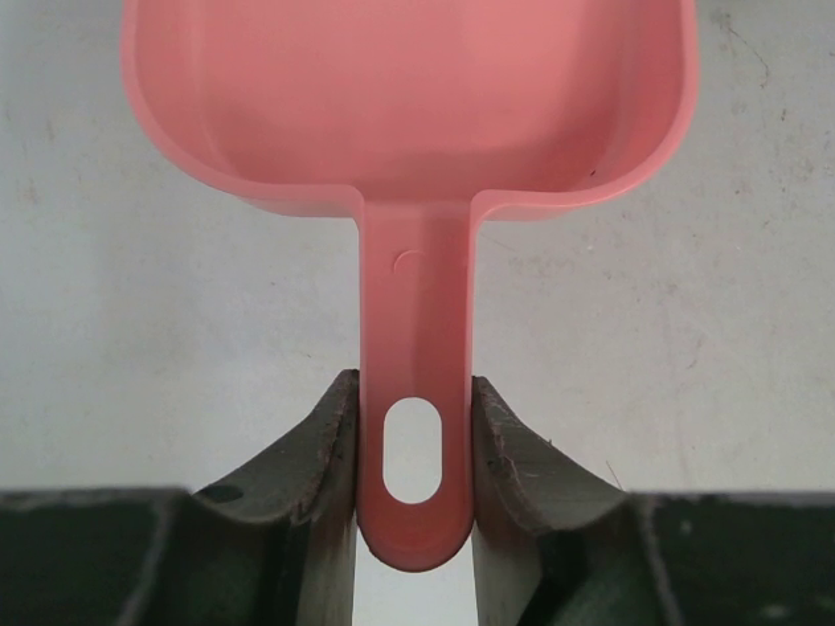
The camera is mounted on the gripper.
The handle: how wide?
2.4 cm.

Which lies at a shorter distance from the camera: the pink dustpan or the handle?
The handle.

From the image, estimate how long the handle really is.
7.8 cm.

